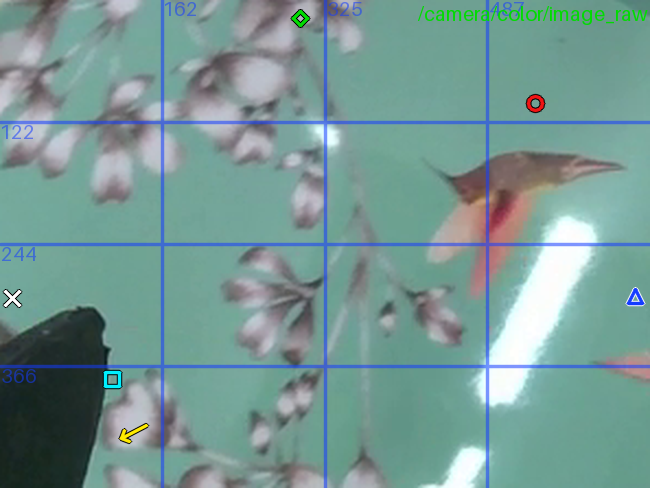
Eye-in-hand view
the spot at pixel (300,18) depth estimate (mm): 359
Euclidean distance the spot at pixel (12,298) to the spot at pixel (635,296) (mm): 231
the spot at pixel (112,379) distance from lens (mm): 357
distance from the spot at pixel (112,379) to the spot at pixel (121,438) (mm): 22
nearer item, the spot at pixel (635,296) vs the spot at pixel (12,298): spot at pixel (635,296)
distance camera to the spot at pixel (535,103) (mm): 331
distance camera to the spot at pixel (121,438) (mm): 353
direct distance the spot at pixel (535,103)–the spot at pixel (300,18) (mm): 95
